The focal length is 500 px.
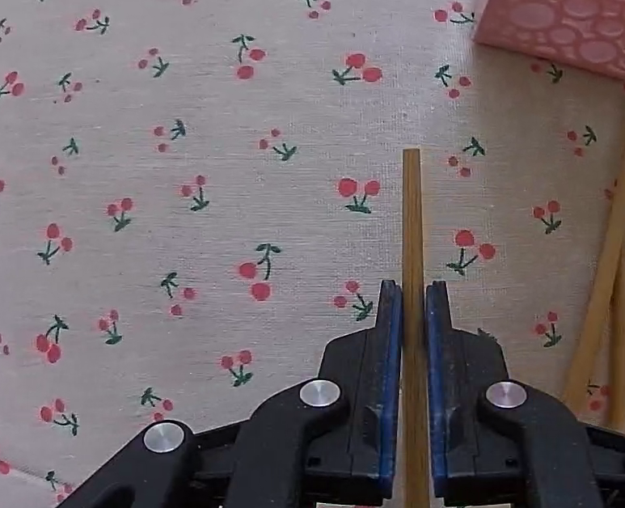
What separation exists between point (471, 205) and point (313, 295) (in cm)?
6.2

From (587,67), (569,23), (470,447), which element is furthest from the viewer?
(587,67)

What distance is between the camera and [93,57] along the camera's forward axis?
181 millimetres

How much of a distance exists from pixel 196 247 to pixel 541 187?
12.2 centimetres

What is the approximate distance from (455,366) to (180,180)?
0.401 feet

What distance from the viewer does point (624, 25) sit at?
119 mm

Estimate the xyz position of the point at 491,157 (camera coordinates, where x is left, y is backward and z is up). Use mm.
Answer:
(-62, -164, 33)

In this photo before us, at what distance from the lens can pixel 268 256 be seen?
0.166 metres

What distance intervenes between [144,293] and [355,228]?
0.077 m

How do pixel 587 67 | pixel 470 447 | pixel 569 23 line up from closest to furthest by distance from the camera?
pixel 470 447 < pixel 569 23 < pixel 587 67

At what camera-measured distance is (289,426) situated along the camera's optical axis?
7.2 cm

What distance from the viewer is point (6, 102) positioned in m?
0.183

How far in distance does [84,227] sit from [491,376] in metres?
0.151

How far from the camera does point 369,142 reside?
0.550 ft

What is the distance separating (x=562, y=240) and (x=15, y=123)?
0.729 ft

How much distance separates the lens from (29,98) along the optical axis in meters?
0.182

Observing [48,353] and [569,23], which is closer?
[569,23]

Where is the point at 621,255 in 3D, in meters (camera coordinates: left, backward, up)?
(-0.111, -0.157, -0.004)

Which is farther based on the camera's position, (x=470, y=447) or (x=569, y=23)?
(x=569, y=23)

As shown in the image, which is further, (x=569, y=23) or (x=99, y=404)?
(x=99, y=404)

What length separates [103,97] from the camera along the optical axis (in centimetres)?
17.8

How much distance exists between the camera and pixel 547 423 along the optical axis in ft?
0.215

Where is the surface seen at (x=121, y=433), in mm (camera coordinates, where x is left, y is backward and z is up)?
(71, -165, -66)
